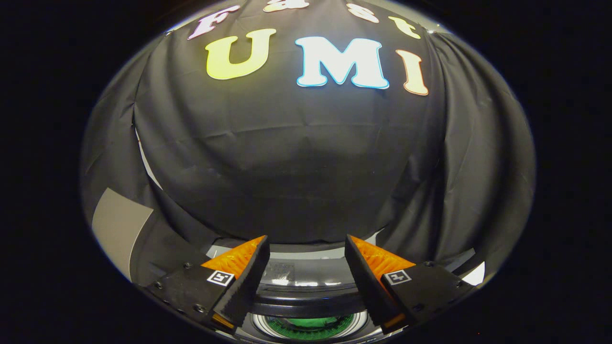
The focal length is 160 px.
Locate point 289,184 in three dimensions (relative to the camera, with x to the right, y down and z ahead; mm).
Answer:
(-95, 31, 725)

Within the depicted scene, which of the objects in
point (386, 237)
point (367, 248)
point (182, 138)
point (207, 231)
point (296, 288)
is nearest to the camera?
point (367, 248)

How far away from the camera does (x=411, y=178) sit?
0.822 m

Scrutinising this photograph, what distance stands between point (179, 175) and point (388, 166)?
1.096 metres

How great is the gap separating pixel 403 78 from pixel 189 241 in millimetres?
1646

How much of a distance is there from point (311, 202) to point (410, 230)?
2.237ft

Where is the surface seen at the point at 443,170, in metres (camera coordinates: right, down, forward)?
(0.632, -0.046, 0.537)

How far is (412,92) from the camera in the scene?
48.7 centimetres

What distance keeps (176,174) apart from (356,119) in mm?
926

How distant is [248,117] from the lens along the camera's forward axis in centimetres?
54.9

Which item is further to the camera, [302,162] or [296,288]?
[302,162]

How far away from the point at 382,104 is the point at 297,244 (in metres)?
1.162

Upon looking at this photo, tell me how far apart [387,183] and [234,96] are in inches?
34.99

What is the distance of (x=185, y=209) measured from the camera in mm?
733

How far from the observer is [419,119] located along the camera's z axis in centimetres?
57.5

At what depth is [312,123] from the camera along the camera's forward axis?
576 millimetres

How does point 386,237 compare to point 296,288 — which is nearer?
point 296,288

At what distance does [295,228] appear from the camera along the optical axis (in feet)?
3.059

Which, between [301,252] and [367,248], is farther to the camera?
[301,252]

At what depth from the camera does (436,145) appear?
598 millimetres

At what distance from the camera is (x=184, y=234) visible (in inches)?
28.67

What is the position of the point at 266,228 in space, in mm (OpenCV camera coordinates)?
(-279, 361, 917)

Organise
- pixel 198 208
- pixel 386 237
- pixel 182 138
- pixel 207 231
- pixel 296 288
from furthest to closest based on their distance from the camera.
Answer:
1. pixel 386 237
2. pixel 207 231
3. pixel 198 208
4. pixel 182 138
5. pixel 296 288
